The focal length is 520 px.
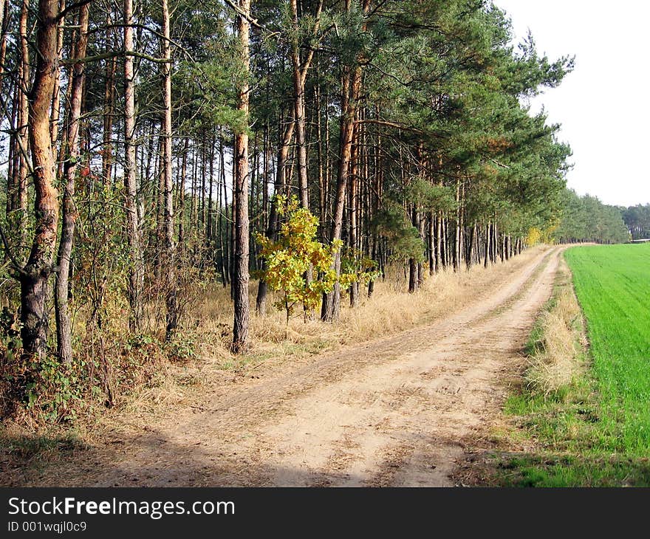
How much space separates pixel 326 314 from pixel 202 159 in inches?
710

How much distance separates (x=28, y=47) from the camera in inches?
495

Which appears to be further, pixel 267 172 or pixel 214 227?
pixel 214 227

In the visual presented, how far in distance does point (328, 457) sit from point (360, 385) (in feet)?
11.1

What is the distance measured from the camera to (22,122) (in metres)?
13.7

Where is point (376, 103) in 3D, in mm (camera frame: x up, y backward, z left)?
(5315, -16781, -1645)

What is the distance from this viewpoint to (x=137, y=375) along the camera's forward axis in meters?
8.78

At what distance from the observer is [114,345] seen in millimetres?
8547

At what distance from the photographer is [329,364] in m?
11.4

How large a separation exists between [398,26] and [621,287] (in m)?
20.5

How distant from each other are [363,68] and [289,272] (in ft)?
20.1

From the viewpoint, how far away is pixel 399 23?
49.4 ft

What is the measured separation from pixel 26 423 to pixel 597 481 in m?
6.87

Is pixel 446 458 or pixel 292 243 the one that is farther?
pixel 292 243

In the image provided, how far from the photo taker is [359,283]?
23203 millimetres

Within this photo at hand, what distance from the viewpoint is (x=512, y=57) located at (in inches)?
900

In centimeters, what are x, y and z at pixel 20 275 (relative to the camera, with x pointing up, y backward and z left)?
(-8, -723, 421)

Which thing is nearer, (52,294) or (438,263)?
(52,294)

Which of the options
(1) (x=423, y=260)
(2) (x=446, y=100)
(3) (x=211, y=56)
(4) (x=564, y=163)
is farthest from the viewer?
(4) (x=564, y=163)

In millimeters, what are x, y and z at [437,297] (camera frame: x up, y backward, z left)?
(-1172, -21578, -4643)

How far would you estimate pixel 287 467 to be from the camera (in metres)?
6.02

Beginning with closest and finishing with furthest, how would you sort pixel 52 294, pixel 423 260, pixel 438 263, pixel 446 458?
pixel 446 458
pixel 52 294
pixel 423 260
pixel 438 263

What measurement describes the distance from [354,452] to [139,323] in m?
5.12
